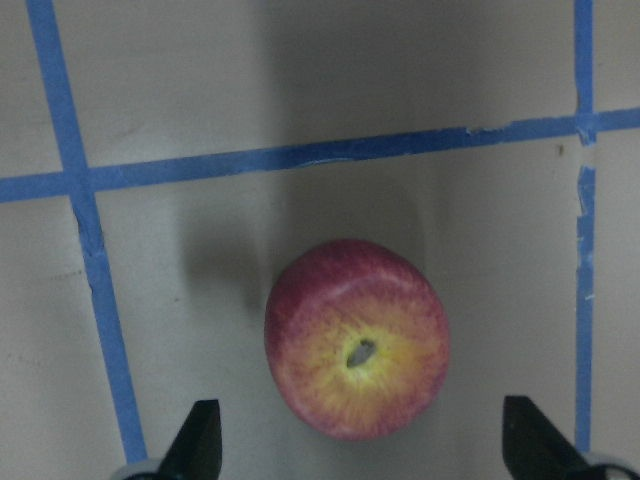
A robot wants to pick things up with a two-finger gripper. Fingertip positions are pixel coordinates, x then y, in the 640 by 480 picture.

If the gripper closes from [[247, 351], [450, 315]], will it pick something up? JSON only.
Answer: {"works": true}

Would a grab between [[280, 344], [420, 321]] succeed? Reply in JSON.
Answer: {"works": false, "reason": "too_narrow"}

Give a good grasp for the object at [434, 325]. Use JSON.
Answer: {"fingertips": [[259, 382], [440, 271]]}

